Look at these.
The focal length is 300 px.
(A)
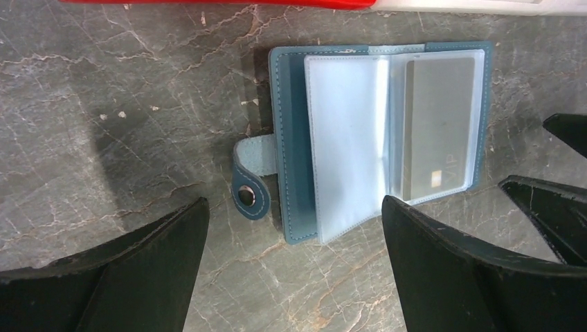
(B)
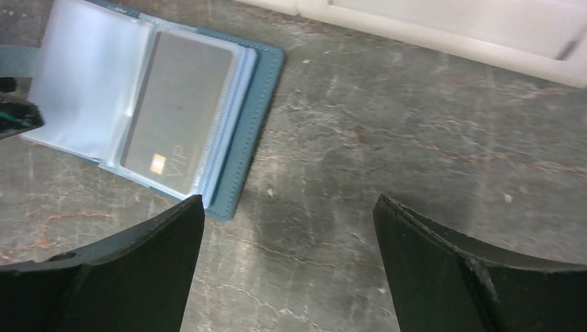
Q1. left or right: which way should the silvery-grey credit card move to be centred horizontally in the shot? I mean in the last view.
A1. right

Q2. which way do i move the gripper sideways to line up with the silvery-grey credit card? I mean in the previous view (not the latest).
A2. right

